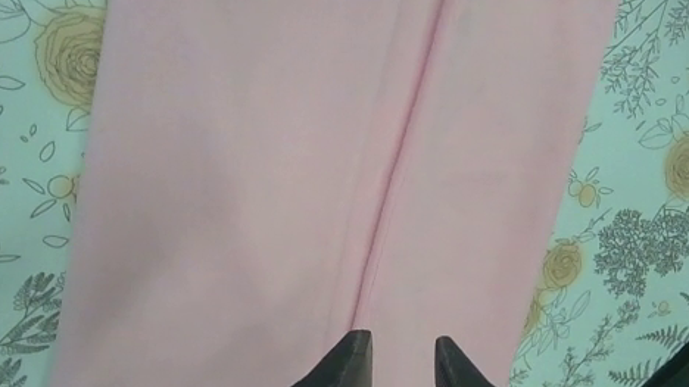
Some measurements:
the pink cloth located at (342, 103) forward distance from tips along the gripper's axis (centimeters): 15.0
end effector lateral offset to the pink cloth located at (342, 103) (centimeters; positive means right): -2.8
